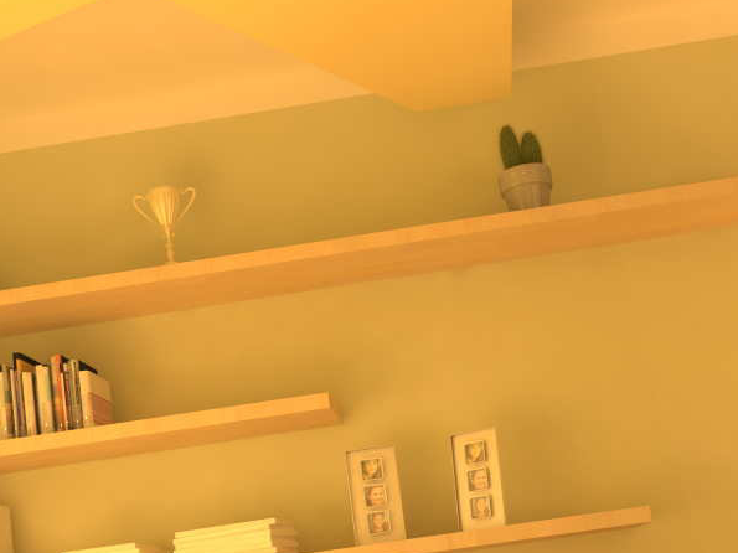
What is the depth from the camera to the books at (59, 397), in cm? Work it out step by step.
Opposite edges: (56, 354), (64, 431)
Real span parallel to the image plane ≈ 21.3 cm
Apparent span = sqrt((64 - 56)^2 + (431 - 354)^2) = 77 px
Focal length ≈ 1100 px
Depth = focal length * real span / apparent span = 1100 * 21.3 / 77 = 304.3 cm
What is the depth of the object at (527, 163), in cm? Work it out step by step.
Opposite edges: (510, 126), (510, 211)
Real span parallel to the image plane ≈ 23.2 cm
Apparent span = 211 - 126 = 85 px
Depth = focal length * real span / apparent span = 1100 * 23.2 / 85 = 300.2 cm
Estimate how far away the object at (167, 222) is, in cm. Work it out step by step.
Opposite edges: (170, 186), (171, 263)
Real span parallel to the image plane ≈ 21.5 cm
Apparent span = sqrt((171 - 170)^2 + (263 - 186)^2) = 77 px
Depth = focal length * real span / apparent span = 1100 * 21.5 / 77 = 307.1 cm
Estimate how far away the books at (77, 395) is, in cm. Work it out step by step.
Opposite edges: (81, 361), (77, 428)
Real span parallel to the image plane ≈ 18.5 cm
Apparent span = sqrt((81 - 77)^2 + (428 - 361)^2) = 67 px
Depth = focal length * real span / apparent span = 1100 * 18.5 / 67 = 303.7 cm
